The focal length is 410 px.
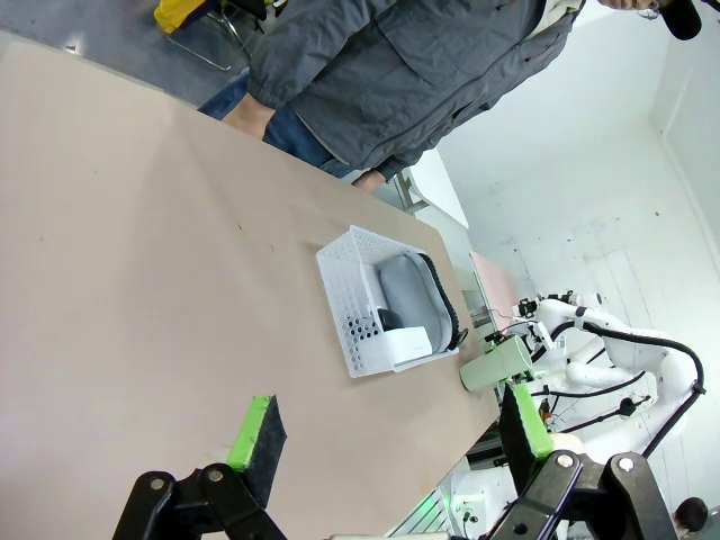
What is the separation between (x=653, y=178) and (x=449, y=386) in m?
2.987

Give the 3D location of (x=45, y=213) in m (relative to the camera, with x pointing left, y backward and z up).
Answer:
(0.264, -0.268, 0.053)

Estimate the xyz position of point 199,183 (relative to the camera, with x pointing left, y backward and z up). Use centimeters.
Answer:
(18.9, -44.9, 10.9)

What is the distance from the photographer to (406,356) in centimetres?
56.3

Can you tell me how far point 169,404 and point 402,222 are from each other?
760 mm

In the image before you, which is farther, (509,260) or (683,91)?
(509,260)

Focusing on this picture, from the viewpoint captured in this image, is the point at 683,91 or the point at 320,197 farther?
the point at 683,91

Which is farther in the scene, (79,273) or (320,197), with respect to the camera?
(320,197)

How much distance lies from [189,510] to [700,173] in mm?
3439

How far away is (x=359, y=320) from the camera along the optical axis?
1.815 ft

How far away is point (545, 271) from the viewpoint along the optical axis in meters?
3.071

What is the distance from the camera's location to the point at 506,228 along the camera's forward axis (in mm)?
3309

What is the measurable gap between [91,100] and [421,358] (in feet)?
1.862

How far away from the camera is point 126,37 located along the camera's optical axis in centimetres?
155.9

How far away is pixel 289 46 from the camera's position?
0.496m

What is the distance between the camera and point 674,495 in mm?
2131

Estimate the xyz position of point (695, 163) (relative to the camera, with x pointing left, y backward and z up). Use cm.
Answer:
(-252.0, -222.9, 84.4)

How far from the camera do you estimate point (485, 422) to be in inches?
38.40

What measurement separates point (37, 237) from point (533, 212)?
3.434 metres

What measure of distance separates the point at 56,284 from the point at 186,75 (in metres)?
2.062

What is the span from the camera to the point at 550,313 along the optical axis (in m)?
1.053

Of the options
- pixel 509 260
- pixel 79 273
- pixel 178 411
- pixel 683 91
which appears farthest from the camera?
pixel 509 260

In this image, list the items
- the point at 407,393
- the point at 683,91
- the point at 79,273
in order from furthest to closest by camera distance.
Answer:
the point at 683,91, the point at 407,393, the point at 79,273
